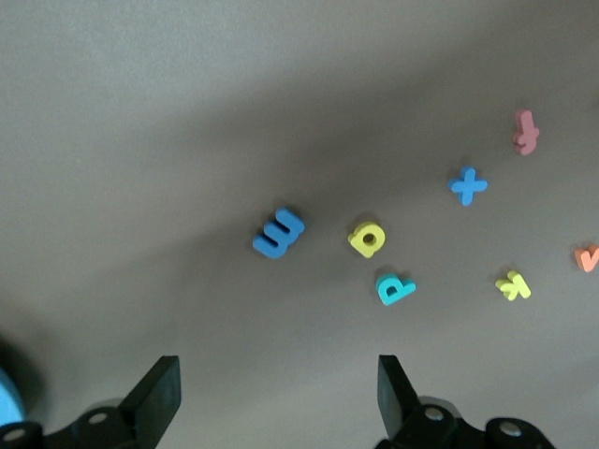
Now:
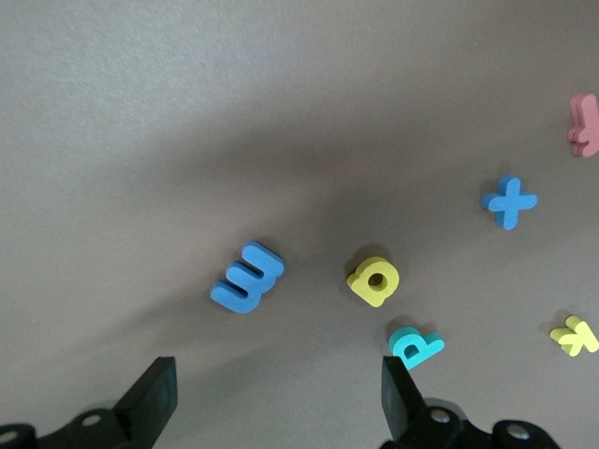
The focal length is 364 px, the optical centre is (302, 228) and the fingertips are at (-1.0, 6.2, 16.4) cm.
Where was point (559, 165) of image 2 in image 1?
[504, 160]
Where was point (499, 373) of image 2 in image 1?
[455, 310]
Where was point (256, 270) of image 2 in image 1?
[284, 228]
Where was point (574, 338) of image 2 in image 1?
[511, 286]
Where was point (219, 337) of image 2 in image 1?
[255, 275]
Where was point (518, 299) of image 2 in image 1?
[471, 256]
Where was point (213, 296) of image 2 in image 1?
[254, 245]
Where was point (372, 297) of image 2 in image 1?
[365, 251]
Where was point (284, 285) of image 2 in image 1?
[304, 239]
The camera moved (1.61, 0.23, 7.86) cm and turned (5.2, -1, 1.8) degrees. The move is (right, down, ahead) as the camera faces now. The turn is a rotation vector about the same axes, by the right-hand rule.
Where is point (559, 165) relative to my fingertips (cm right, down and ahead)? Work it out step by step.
Match in image 1: (504, 160)
Lens distortion: small
Corrected for the turn = (504, 160) rotated by (-5.2, 1, -1.8) degrees = (508, 187)
Shift in x = 508 - 559 = -51 px
Pixels from centre = 508 - 302 = 206 px
Depth = (focal length * move right - pixels from centre * move ahead) / shift = (364 * 1.61 - 206 * 7.86) / (-51) = (586.04 - 1619.16) / (-51) = -1033.12 / (-51) = 20.3 cm
Right of the camera: about 14.5 cm
Down from the camera: about -3.6 cm
From the fingertips = (right, down, depth) - fingertips = (14.5, -3.6, 20.3) - (-1.0, 6.2, 16.4) = (15.5, -9.8, 3.9) cm
Is that point where the fingertips would close? no
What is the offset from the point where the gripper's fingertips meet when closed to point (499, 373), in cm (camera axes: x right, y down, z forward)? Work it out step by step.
Match in image 1: (455, 310)
Lens distortion: small
Corrected for the turn = (455, 310) rotated by (-5.2, 1, -1.8) degrees = (470, 341)
Shift in y = 341 - 373 = -32 px
Pixels from centre = 341 - 228 = 113 px
Depth = (focal length * move down - pixels from centre * move ahead) / shift = (364 * 0.23 - 113 * 7.86) / (-32) = (83.72 - 888.18) / (-32) = -804.46 / (-32) = 25.1 cm
Right of the camera: about 13.8 cm
Down from the camera: about 10.1 cm
From the fingertips = (right, down, depth) - fingertips = (13.8, 10.1, 25.1) - (-1.0, 6.2, 16.4) = (14.8, 3.9, 8.7) cm
Is that point where the fingertips would close? no
